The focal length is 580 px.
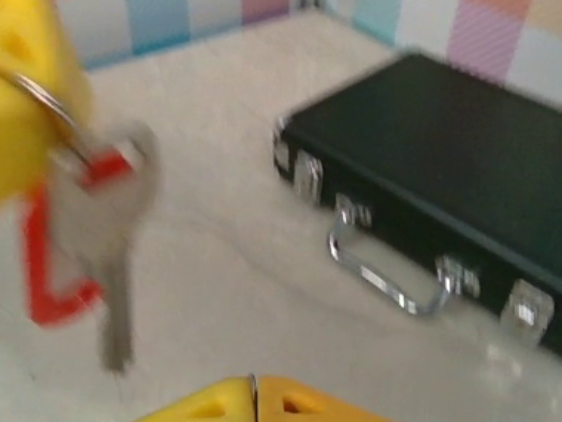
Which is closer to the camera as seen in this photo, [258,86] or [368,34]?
[258,86]

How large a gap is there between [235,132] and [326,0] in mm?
388

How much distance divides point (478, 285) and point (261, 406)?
0.356 meters

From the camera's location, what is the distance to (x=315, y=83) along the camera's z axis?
675 mm

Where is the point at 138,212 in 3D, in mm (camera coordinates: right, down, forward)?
(-26, 0, 104)

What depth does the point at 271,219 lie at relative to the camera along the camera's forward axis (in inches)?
19.52

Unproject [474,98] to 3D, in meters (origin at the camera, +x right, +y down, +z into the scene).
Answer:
(0.171, -0.100, 0.525)

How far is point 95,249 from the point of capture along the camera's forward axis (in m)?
0.098

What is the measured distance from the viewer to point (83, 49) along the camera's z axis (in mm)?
723

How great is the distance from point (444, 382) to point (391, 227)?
0.120 m

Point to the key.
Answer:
[117,280]

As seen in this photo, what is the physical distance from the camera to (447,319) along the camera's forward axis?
1.390 feet

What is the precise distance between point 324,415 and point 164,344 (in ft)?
1.106

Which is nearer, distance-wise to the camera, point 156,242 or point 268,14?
point 156,242

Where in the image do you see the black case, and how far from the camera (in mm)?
(521, 185), 434 mm

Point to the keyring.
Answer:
[49,105]

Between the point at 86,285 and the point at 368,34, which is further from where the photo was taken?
the point at 368,34

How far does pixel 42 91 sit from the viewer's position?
84mm

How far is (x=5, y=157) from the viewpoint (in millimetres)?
87

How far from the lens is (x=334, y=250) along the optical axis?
458 millimetres
